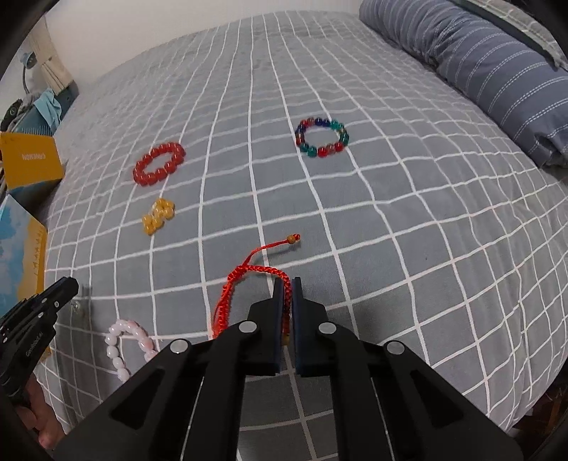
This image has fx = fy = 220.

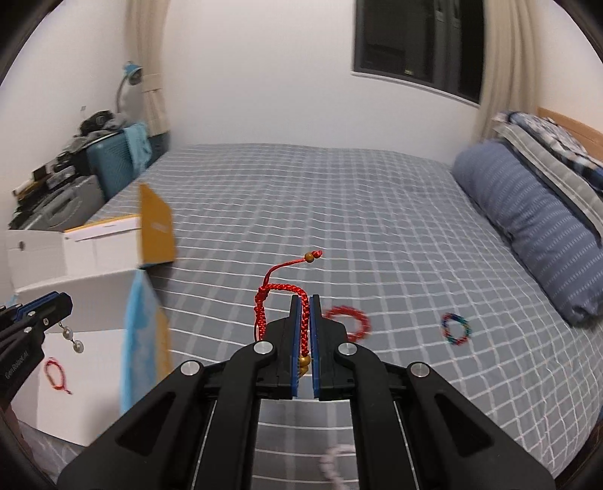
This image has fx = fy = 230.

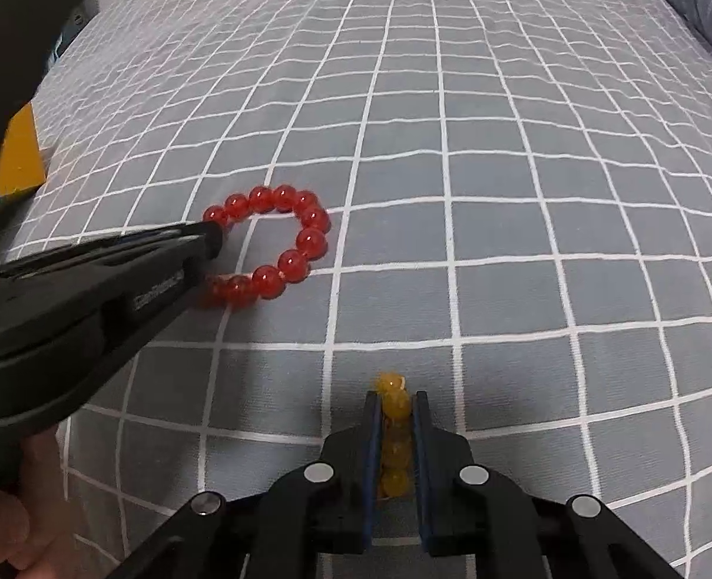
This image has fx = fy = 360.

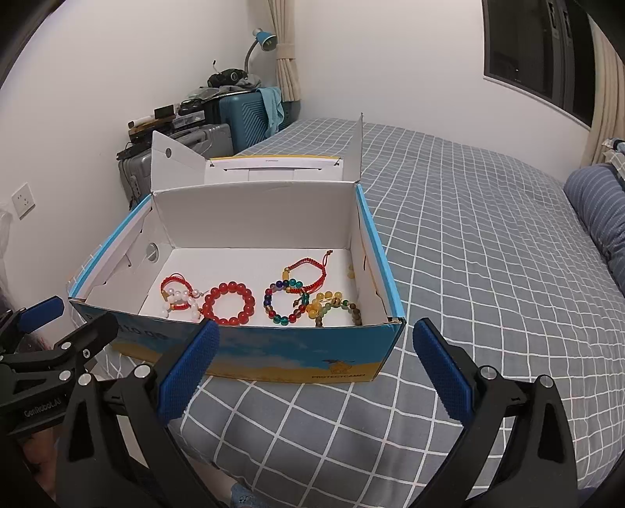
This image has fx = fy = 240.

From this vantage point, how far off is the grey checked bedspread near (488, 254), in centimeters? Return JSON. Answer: {"result_cm": 39.5}
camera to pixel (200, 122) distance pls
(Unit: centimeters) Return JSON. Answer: {"result_cm": 78.4}
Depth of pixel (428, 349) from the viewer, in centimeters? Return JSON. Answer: {"result_cm": 9.1}
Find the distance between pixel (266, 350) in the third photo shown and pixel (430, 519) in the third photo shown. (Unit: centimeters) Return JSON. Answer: {"result_cm": 10.0}
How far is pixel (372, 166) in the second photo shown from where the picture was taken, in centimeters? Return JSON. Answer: {"result_cm": 89.7}
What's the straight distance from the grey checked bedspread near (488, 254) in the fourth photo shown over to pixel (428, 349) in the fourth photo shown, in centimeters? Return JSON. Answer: {"result_cm": 42.3}
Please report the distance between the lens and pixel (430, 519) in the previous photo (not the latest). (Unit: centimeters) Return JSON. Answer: {"result_cm": 5.9}
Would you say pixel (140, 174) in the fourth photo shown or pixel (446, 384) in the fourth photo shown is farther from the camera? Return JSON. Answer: {"result": "pixel (140, 174) in the fourth photo shown"}
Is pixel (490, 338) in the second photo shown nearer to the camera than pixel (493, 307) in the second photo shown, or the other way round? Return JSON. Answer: {"result": "pixel (490, 338) in the second photo shown"}
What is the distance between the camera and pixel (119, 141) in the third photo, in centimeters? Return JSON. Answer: {"result_cm": 26.4}
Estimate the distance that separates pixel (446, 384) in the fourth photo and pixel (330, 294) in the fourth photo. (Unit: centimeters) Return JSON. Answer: {"result_cm": 24.4}
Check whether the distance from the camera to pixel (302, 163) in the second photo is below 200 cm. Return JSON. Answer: {"result": true}
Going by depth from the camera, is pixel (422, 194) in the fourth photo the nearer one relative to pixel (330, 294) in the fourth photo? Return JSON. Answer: {"result": false}
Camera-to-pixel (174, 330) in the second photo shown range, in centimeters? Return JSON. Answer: {"result_cm": 30.1}
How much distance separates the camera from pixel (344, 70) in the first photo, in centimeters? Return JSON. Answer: {"result_cm": 34.0}
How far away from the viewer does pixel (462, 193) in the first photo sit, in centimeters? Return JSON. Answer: {"result_cm": 17.0}
